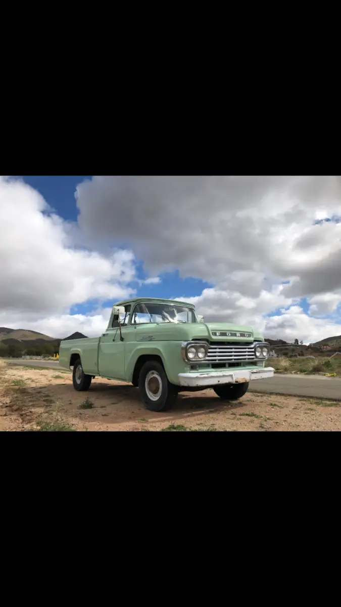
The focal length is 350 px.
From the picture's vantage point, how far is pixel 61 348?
349 inches

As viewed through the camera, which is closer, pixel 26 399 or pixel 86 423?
pixel 86 423

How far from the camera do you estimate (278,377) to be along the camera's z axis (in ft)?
35.9

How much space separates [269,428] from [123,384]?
20.0 feet

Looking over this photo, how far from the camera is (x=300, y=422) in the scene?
4.70 m

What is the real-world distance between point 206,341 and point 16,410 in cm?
357

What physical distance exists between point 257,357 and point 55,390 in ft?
17.2

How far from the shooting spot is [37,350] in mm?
39969

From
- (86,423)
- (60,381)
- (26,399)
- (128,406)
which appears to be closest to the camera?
(86,423)

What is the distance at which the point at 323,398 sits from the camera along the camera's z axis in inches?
259

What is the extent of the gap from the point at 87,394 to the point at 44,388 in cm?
204

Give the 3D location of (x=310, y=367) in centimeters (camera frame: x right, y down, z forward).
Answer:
(534, 246, 1322)

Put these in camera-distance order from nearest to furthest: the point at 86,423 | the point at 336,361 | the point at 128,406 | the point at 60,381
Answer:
the point at 86,423, the point at 128,406, the point at 60,381, the point at 336,361

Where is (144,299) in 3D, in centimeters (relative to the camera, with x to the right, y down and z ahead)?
(-49, -7, 645)

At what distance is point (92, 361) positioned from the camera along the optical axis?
23.8 ft

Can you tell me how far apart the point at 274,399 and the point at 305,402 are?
24.5 inches

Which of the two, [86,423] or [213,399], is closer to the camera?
[86,423]

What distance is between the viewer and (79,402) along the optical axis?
6.61 metres

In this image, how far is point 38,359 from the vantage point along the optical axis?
30.2 meters

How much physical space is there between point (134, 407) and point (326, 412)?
10.0 feet

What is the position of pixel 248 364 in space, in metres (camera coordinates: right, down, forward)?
(1.31, 1.03, 5.83)

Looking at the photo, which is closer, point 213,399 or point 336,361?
point 213,399

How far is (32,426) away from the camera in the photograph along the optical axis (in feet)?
15.3
